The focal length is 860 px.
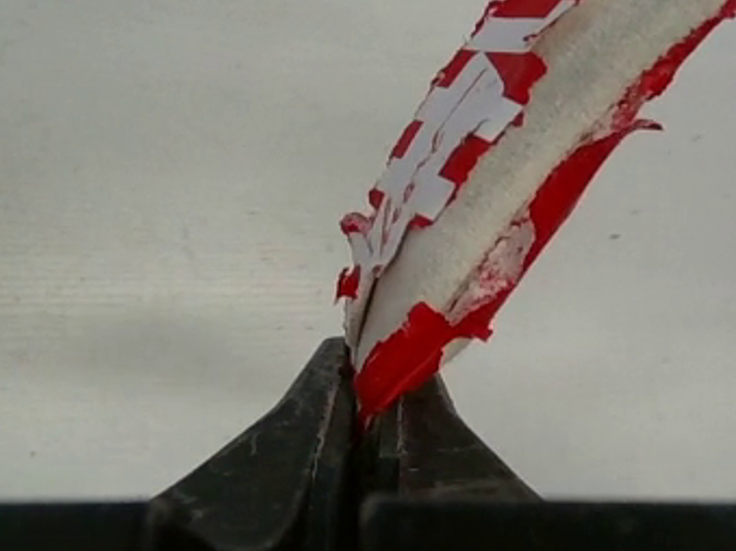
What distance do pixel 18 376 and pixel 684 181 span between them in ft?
1.202

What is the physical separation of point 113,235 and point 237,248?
2.05 inches

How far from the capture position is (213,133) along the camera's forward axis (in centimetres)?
38.0

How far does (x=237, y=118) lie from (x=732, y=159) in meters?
0.305

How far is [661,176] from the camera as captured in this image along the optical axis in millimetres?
481

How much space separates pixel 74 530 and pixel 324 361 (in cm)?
9.8

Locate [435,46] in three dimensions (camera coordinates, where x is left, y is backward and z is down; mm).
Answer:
(-35, -432, -117)

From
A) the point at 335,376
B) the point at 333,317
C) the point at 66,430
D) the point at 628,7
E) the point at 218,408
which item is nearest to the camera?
the point at 628,7

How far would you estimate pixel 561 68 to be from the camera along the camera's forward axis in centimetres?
9.9

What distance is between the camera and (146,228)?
363 millimetres

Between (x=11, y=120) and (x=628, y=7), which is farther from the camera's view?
(x=11, y=120)

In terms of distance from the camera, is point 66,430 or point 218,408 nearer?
point 66,430

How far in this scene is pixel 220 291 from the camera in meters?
0.372

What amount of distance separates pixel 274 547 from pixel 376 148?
14.09 inches

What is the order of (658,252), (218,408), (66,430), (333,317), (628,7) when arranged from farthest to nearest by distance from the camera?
1. (658,252)
2. (333,317)
3. (218,408)
4. (66,430)
5. (628,7)

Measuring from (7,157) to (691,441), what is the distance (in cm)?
37.1

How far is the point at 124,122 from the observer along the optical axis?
1.200 ft

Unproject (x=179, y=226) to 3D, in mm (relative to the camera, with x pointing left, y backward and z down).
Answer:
(80, -369, -21)

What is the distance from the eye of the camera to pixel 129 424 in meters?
0.350

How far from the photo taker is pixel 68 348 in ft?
1.132

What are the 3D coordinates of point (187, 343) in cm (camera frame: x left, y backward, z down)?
(7.5, -36.4, 2.9)

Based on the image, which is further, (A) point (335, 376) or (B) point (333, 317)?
(B) point (333, 317)

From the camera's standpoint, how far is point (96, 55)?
36.4 centimetres
